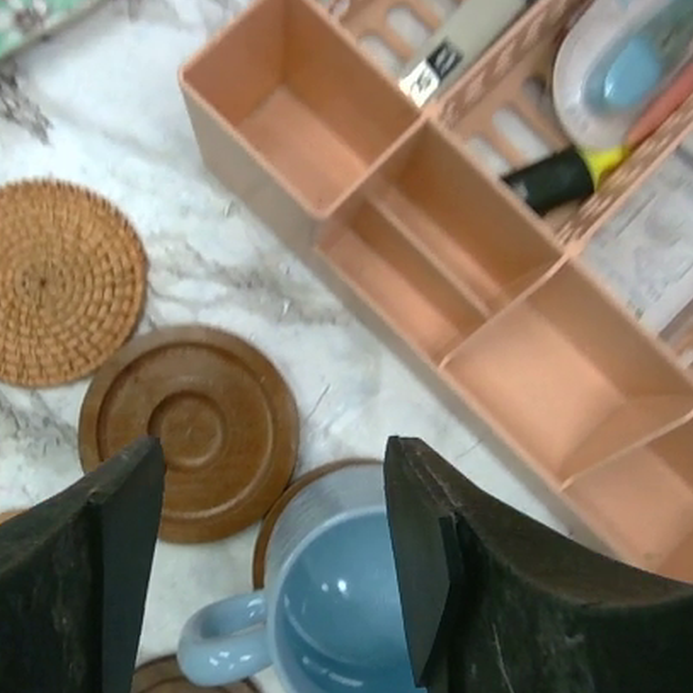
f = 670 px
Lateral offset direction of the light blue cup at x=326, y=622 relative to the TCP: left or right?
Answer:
Should be right.
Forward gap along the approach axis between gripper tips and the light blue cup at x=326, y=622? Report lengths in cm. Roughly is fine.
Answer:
Looks like 3 centimeters.
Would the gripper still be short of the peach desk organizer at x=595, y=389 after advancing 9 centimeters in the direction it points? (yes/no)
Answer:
Yes
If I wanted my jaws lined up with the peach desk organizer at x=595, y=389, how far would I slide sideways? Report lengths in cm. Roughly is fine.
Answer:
15 centimeters right, approximately.
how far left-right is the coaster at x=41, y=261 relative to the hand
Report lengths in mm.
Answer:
My estimate is 125 millimeters left.
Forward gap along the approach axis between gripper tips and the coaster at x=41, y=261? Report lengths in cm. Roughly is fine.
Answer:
Something like 18 centimeters.
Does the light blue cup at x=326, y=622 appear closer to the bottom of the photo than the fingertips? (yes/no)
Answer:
Yes.
